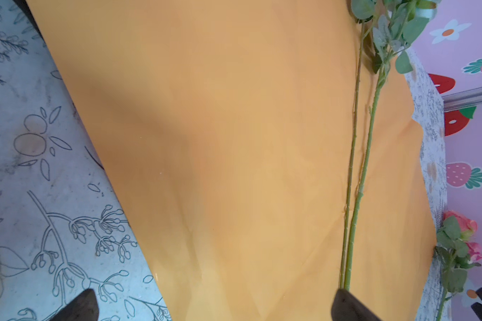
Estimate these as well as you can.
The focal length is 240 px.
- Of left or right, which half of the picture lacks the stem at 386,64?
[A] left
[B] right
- A
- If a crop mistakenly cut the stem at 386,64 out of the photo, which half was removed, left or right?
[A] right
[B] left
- A
